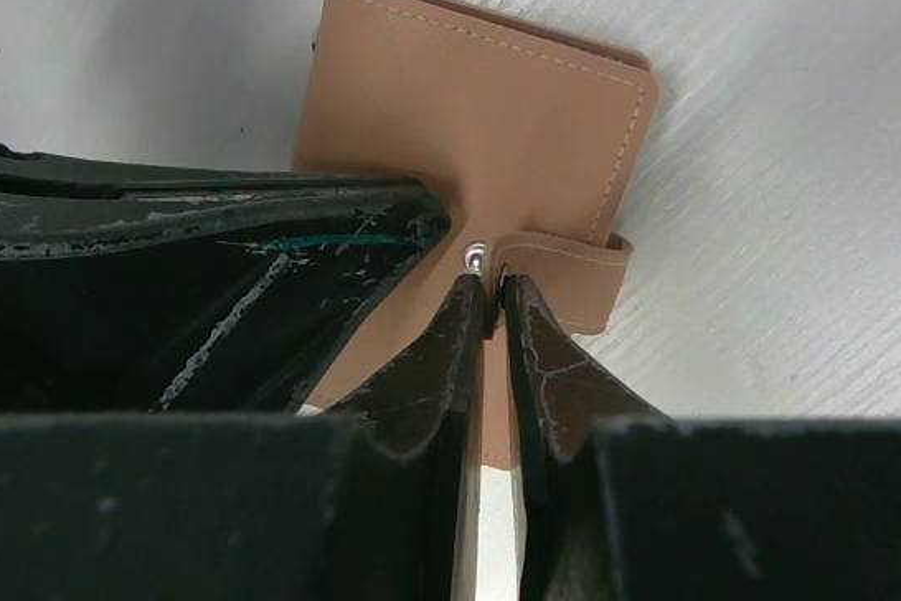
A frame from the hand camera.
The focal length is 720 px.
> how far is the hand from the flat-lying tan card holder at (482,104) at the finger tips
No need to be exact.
approximately 4 cm
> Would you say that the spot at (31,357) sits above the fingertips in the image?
no
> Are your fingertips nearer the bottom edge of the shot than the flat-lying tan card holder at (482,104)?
yes
